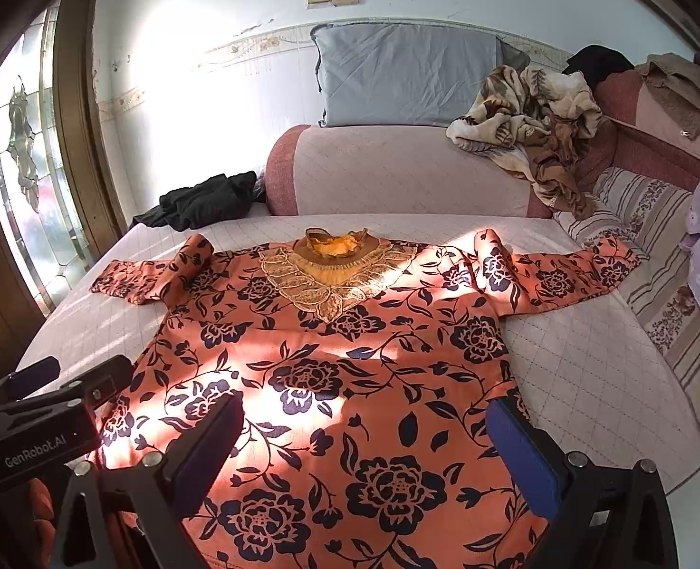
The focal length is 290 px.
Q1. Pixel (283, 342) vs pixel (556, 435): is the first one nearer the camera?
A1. no

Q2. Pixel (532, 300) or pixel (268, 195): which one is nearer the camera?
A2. pixel (532, 300)

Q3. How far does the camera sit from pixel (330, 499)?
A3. about 0.190 m

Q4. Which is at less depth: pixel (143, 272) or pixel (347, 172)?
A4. pixel (143, 272)

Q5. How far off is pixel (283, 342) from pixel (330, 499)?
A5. about 0.182 m

